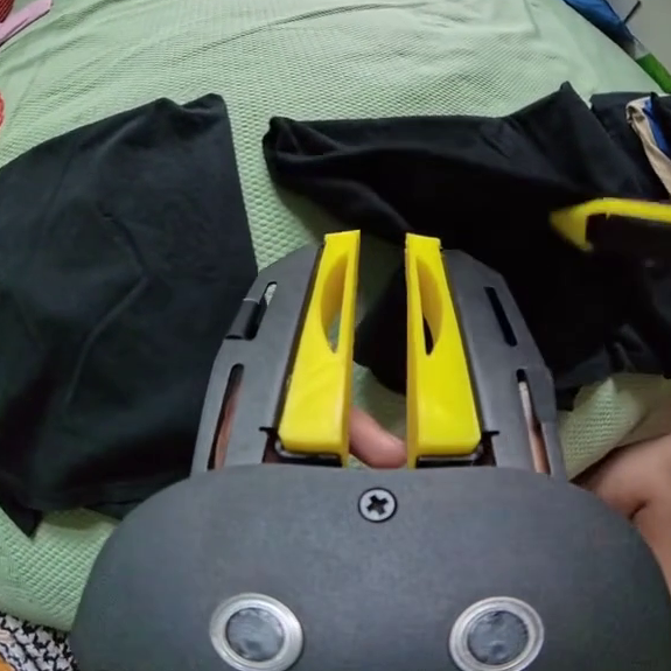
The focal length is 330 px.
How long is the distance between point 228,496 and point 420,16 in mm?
710

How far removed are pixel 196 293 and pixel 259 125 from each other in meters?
0.191

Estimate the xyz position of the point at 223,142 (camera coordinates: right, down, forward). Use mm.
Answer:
(-112, -173, 265)

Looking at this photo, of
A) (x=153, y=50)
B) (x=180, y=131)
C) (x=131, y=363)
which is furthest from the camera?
(x=153, y=50)

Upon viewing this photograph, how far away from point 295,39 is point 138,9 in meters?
0.338

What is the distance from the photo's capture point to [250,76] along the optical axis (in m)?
0.303

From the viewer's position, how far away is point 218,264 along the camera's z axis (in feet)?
0.804

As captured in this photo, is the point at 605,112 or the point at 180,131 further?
the point at 605,112

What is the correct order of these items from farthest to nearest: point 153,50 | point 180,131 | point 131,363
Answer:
point 153,50 > point 180,131 > point 131,363

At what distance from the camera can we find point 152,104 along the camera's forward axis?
9.77 inches

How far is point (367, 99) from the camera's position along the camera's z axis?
31.6 cm

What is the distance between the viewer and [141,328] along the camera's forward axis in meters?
0.227

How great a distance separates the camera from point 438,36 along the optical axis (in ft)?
1.225

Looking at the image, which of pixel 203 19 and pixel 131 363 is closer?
pixel 131 363

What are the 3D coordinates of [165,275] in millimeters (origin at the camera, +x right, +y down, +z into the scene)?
(-135, -40, 239)

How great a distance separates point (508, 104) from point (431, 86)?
0.135 metres

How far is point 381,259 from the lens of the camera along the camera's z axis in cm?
28.0

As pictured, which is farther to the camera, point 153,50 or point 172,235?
point 153,50

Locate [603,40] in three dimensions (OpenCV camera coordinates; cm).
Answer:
(87.5, -92.3, 52.3)

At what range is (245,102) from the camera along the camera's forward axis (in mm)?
293

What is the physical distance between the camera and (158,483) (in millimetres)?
218

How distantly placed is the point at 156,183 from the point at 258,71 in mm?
200

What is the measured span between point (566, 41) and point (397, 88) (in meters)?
0.661
